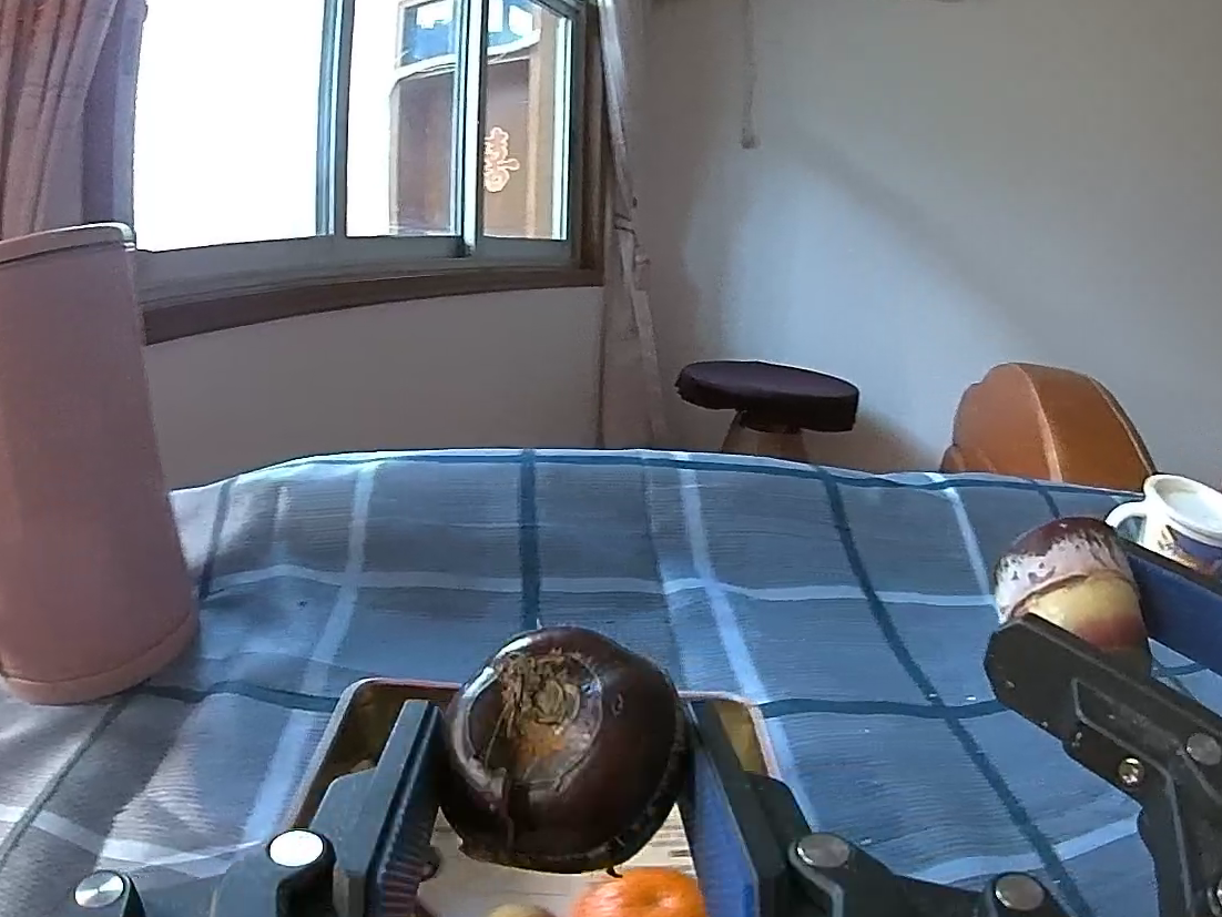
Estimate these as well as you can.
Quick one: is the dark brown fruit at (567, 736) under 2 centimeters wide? No.
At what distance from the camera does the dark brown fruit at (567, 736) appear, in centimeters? 10.2 centimeters.
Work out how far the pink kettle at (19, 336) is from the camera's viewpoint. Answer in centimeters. 22.3 centimeters.
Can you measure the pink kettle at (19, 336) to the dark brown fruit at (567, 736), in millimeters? 293 millimeters.
